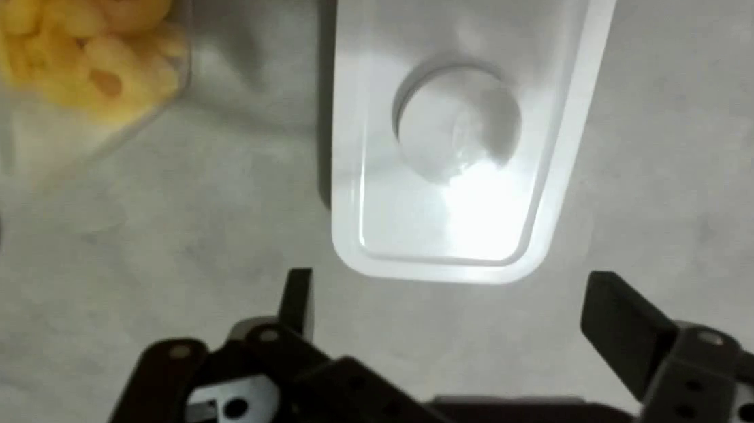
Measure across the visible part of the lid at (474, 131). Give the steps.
True size: about 12.3 cm
Edges: (333, 127), (582, 135)
Size in the image = sqrt((582 - 333)^2 + (135 - 127)^2) = 249 px
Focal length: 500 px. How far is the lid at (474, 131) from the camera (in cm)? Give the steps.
Depth = focal length * true size / size in the image = 500 * 12.3 / 249 = 24.7 cm
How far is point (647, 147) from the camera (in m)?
0.249
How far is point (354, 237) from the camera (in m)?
0.276
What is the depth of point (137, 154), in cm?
26.6
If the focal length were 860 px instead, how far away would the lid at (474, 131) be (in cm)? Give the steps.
Depth = focal length * true size / size in the image = 860 * 12.3 / 249 = 42.5 cm
